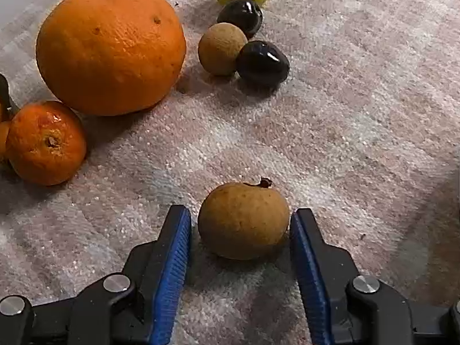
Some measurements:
If a scanner bar swept this photo starting at its right side, which would it pass over sooner, the brown longan @ (244, 220) or the mandarins @ (46, 151)? The brown longan.
To slide the mandarins @ (46, 151) to the nearest side edge of the photo, which way should it move, right or left? Left.
If the photo is cropped starting at the upper edge, would the brown longan @ (244, 220) be removed before the big orange @ (110, 50)? No.
Is pulling the brown longan @ (244, 220) to the left in the photo a way to move it away from the big orange @ (110, 50)? No.
